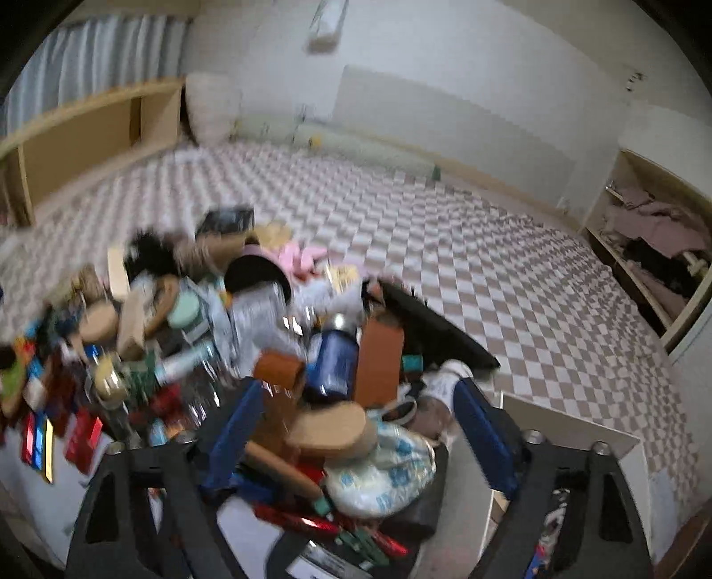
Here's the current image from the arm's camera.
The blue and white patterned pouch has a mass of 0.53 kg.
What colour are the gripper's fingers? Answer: Black and dark blue
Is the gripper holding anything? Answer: No, its fingers are open and don't appear to be holding anything.
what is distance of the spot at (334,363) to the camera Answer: ~247 millimetres.
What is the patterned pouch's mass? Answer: The patterned pouch's mass is 0.53 kg.
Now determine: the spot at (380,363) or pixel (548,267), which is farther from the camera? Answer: Pixel (548,267).
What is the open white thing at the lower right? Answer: A box or bin
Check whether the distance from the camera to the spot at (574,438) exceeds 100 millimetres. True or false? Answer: True.
